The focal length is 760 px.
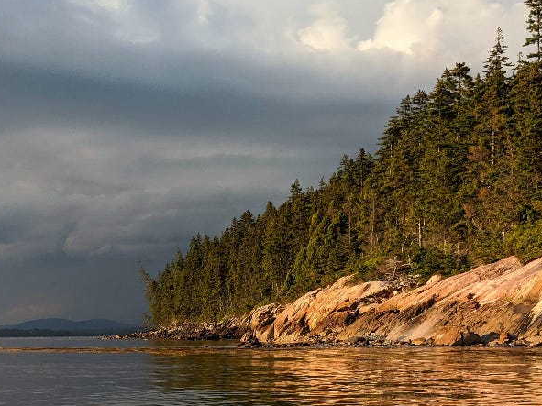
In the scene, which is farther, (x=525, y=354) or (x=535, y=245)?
(x=535, y=245)

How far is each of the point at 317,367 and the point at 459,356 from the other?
31.9 feet

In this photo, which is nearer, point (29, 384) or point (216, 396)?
point (216, 396)

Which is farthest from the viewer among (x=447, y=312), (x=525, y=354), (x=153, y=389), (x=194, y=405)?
(x=447, y=312)

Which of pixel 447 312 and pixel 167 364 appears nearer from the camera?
pixel 167 364

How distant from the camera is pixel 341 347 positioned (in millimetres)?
67816

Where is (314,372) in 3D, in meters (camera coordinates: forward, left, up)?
(38.49, -2.18, -8.60)

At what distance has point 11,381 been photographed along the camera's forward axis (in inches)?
1555

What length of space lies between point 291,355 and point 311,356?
4977 millimetres

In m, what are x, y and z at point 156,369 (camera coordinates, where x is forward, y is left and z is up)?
(46.01, 6.98, -10.15)

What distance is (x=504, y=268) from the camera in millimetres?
70224

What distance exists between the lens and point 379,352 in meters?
55.5

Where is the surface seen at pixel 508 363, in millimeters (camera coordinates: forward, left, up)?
(38013, -11841, -8005)

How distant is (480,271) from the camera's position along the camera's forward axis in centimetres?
7132

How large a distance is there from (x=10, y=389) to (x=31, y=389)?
110cm

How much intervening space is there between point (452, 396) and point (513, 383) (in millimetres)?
4372

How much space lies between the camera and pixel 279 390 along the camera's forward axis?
2926cm

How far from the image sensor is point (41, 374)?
44.8m

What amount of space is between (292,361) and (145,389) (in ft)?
60.1

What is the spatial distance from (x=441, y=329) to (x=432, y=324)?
2910 mm

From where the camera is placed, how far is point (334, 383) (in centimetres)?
3157

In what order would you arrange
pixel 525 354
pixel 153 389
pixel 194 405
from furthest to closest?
pixel 525 354, pixel 153 389, pixel 194 405

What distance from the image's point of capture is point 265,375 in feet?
124
